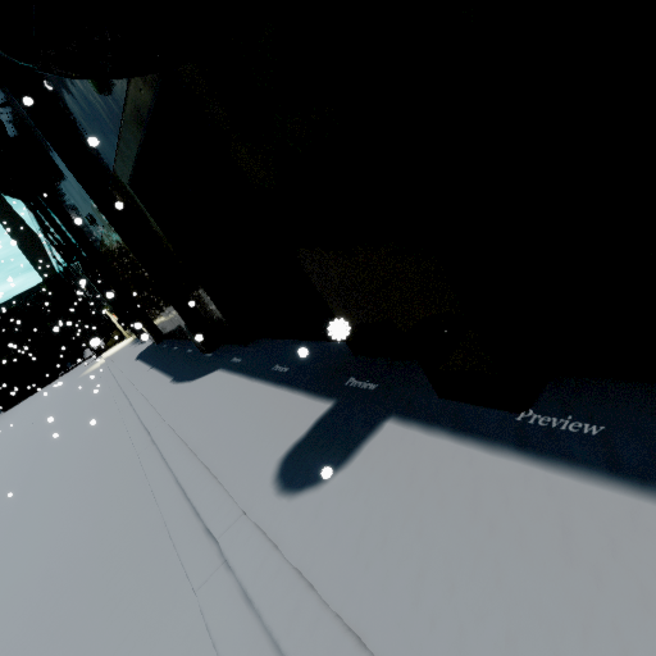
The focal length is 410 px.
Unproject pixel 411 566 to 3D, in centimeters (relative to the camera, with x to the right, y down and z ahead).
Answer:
(55, 153, 271)

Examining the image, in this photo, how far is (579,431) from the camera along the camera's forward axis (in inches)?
110

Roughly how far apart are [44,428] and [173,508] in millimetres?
16691

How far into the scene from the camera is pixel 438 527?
2.83 m

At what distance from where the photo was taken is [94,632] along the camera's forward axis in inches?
178

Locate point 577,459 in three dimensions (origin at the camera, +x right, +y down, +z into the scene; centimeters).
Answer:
(163, 86, 263)

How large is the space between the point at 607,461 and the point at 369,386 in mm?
2811

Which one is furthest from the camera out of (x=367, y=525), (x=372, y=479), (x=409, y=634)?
(x=372, y=479)

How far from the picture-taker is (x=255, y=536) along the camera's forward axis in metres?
3.83

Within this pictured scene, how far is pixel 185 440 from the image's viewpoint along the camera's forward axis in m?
7.04

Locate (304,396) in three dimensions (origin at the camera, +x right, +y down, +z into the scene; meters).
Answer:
(-0.31, 0.96, 5.85)

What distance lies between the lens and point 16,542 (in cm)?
824

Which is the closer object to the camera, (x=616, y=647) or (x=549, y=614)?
(x=616, y=647)

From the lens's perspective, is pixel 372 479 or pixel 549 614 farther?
pixel 372 479

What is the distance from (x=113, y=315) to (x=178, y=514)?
31.9m

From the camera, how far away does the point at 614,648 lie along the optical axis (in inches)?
71.0

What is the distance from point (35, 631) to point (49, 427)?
1547cm

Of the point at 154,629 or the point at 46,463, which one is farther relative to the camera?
the point at 46,463

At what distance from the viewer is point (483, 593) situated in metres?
2.32

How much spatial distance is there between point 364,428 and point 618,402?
2308mm

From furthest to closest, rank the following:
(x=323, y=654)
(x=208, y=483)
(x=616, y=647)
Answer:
(x=208, y=483) > (x=323, y=654) > (x=616, y=647)

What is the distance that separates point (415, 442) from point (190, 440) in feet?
14.6

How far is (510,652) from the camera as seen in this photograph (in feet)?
6.61
